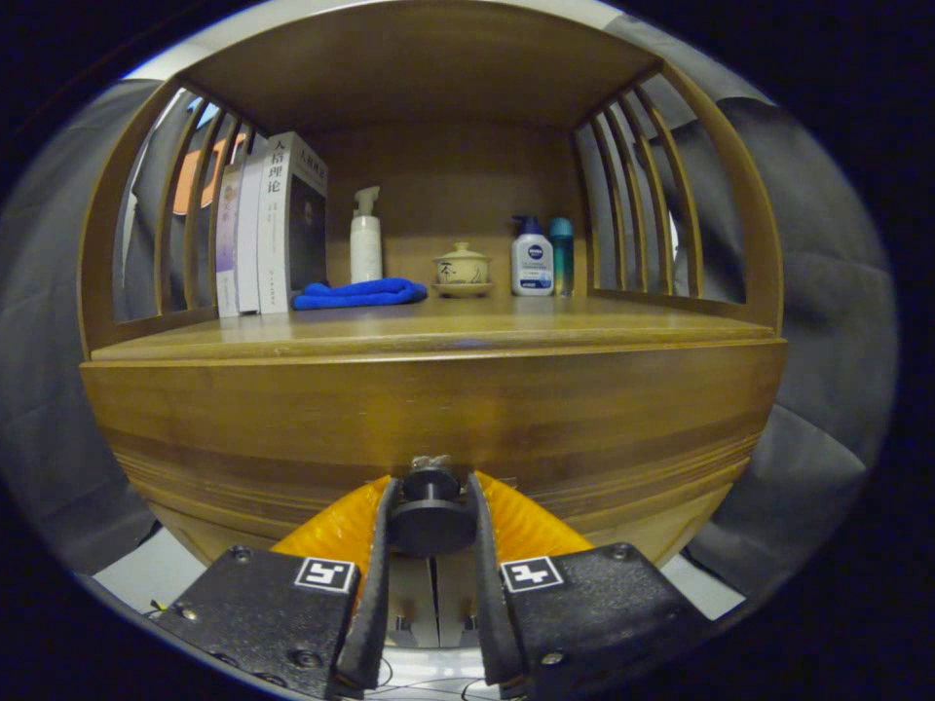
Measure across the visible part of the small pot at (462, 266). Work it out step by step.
Real size ≈ 7.5 cm
Edges: (435, 262), (489, 262)
Size in pixels = 489 - 435 = 54 px
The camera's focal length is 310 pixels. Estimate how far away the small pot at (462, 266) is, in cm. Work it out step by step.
Distance from the camera = focal length × real size / size in pixels = 310 × 7.5 / 54 = 43.1 cm
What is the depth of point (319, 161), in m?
0.388
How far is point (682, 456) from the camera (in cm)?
13.9
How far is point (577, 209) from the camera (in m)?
0.475
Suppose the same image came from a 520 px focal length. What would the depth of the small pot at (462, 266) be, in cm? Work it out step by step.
Distance from the camera = focal length × real size / size in pixels = 520 × 7.5 / 54 = 72.2 cm
